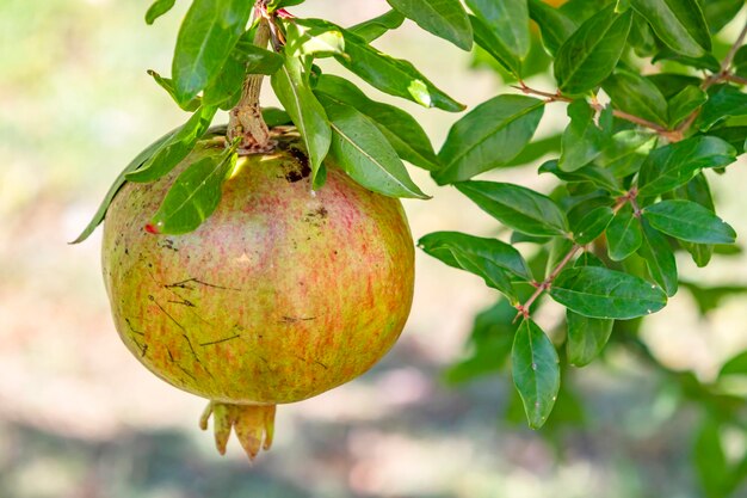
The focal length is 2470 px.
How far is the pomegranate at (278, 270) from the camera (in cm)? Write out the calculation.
Edge pixels: (102, 270), (415, 270)
Physical size ≈ 7.8 cm
Apparent size = 415 - 102 = 313 px
Depth = focal length * physical size / apparent size = 2470 * 7.8 / 313 = 61.6 cm
